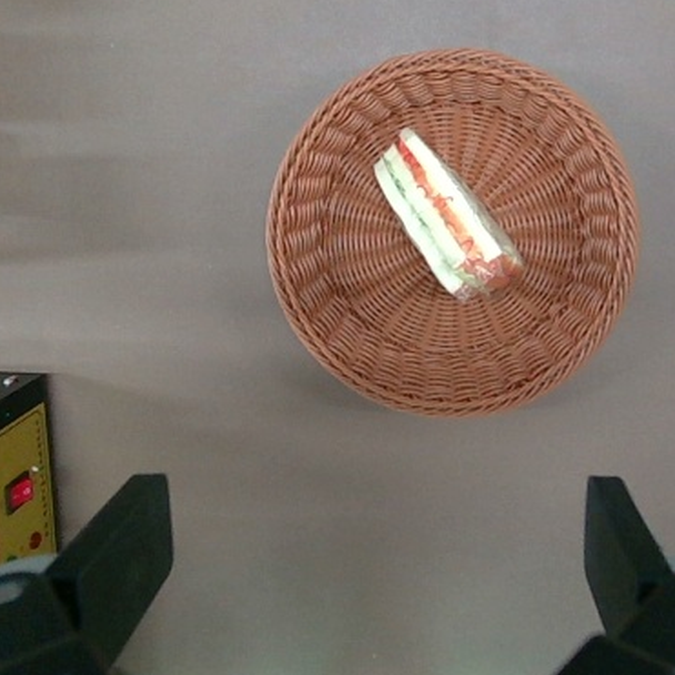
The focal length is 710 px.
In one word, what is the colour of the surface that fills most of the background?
Grey

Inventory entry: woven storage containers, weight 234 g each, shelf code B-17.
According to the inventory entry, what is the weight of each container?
234 g each

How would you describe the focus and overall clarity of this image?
The image is reasonably clear, although it appears slightly soft.

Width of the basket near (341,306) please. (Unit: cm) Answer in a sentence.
The basket near (341,306) is approximately 29 centimetres in width.

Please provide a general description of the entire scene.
The photo looks down on a grey surface holding a round, brown woven basket with a wrapped sandwich inside it. The dark fingers of a gripper are visible in the lower corners. At the left edge, part of a yellow and black device with a red switch can be seen.

